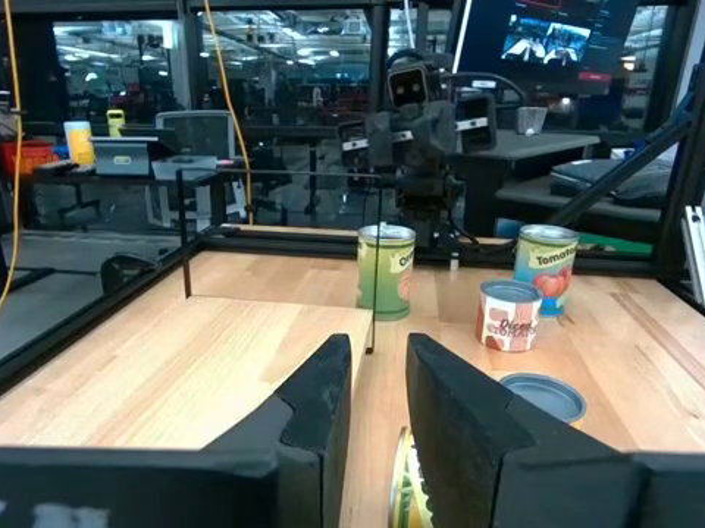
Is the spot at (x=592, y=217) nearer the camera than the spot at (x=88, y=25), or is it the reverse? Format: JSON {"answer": "spot at (x=592, y=217)"}
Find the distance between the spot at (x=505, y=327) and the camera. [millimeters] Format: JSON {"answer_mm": 492}
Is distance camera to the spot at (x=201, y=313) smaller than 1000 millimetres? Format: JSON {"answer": true}
